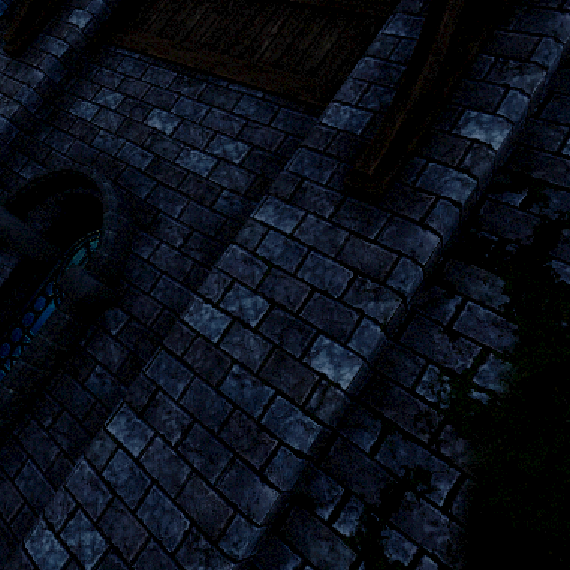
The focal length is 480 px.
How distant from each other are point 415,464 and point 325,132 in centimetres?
191

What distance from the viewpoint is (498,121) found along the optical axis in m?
2.67

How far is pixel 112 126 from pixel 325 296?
2.65m

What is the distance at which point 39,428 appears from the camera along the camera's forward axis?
3.10 metres

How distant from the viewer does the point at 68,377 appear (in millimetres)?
3186

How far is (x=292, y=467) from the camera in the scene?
236 cm

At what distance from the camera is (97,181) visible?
3402 millimetres

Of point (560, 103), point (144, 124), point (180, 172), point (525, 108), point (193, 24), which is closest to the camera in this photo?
point (525, 108)

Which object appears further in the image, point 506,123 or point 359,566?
point 506,123

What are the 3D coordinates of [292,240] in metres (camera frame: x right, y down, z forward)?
(0.03, -0.26, 2.76)

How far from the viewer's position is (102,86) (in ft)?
13.9

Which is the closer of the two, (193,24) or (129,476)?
(129,476)

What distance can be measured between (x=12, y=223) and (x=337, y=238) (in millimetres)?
2698

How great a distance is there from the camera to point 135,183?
366 centimetres

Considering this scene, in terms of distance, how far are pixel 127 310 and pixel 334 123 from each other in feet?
6.07

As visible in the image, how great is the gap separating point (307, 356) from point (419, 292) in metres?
0.75

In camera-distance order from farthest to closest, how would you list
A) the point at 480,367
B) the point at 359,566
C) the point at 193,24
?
the point at 193,24, the point at 480,367, the point at 359,566

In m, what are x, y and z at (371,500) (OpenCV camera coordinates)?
(0.40, 1.03, 2.46)

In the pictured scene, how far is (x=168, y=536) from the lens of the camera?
2.36 m

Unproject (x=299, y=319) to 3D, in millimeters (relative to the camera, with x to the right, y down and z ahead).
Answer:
(65, 175, 2576)

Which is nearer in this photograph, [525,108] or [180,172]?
[525,108]

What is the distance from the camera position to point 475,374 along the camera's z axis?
8.34 ft

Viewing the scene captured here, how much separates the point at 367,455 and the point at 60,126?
3821 mm
